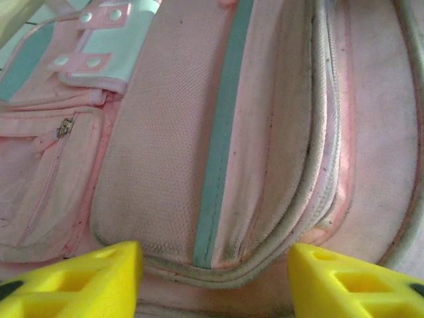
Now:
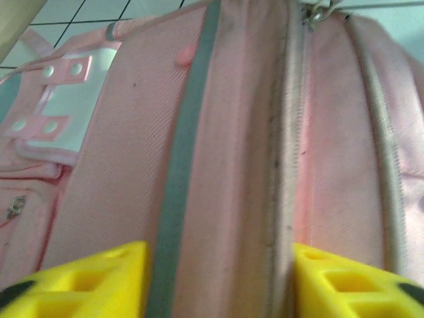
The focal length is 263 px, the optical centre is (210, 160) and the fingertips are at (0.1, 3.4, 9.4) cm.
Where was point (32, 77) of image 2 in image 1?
[65, 25]
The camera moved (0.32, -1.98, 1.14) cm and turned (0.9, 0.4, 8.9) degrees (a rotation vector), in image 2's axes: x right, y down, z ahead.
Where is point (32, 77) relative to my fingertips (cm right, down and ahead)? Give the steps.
Match in image 1: (65, 25)
Lens distortion: too large to triangulate
Estimated depth ≈ 24.9 cm
Right of the camera ≈ -17.2 cm
Down from the camera ≈ -7.9 cm
From the fingertips = (right, down, depth) - fingertips = (-17.2, -7.9, 24.9) - (0.1, 3.4, 9.4) = (-17.3, -11.3, 15.5) cm
Between the fingers? no
